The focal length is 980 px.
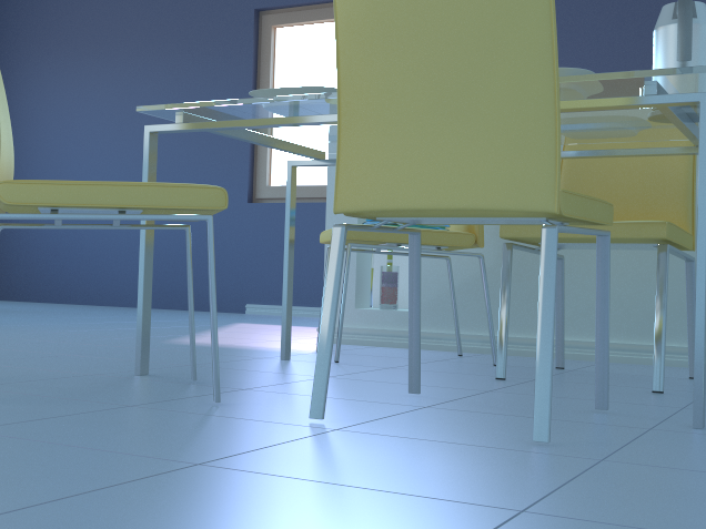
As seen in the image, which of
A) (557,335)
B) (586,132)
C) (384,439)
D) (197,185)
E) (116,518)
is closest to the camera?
(116,518)

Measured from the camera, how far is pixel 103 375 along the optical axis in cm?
213

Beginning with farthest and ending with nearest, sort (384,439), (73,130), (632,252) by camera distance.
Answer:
(73,130)
(632,252)
(384,439)

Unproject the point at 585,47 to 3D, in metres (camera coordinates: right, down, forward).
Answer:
(1.26, -1.18, 5.39)

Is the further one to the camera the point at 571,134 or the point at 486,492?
the point at 571,134

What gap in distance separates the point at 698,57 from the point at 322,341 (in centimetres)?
101

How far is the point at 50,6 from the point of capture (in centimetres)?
713

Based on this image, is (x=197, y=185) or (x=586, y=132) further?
(x=586, y=132)

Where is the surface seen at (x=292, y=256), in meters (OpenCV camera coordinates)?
(-0.17, -0.02, 2.73)

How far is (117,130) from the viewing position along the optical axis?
6.82 m

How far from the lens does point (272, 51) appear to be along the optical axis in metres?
6.33

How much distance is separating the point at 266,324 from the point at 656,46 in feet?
10.3

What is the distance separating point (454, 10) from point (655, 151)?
1000mm

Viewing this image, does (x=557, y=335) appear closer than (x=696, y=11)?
No

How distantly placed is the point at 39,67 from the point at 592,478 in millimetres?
6753

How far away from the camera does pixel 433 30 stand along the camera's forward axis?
1478mm

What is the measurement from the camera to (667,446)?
4.71 ft

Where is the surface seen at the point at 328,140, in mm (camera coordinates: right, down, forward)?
(-64, -315, 2485)

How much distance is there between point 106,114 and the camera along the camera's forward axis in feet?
22.5

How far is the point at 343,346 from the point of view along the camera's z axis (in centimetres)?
339

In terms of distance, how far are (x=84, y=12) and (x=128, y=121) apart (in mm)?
919

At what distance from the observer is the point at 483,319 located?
329cm

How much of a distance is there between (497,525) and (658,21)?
1.44 meters
